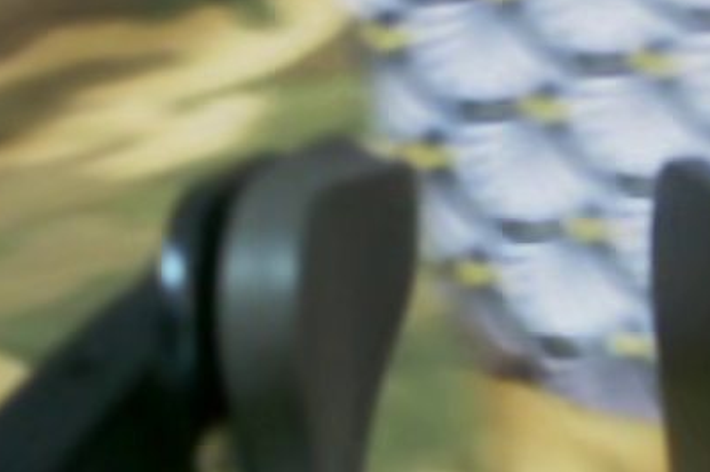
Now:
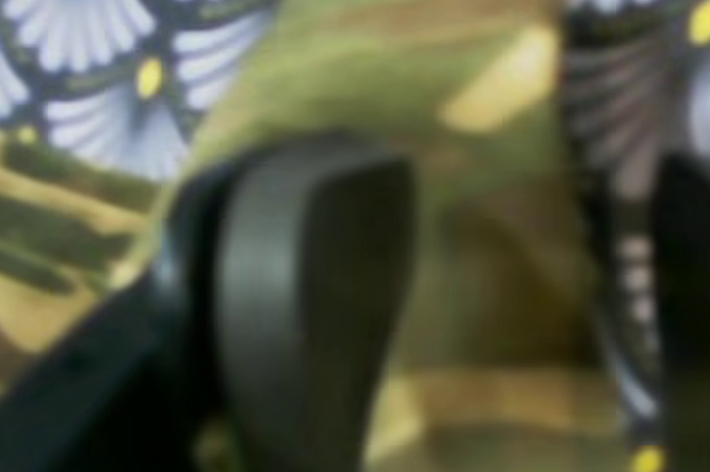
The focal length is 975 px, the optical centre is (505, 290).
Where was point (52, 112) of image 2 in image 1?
out of view
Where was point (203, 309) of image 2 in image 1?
on the gripper
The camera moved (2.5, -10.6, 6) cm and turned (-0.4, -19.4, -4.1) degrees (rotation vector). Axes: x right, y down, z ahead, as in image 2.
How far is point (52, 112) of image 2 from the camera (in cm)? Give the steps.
In image 1: out of view, so can't triangulate
Depth by eye ≈ 16.2 cm
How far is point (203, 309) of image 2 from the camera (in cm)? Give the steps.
In image 1: it moves with the camera, so can't triangulate
Depth by eye ≈ 8.3 cm
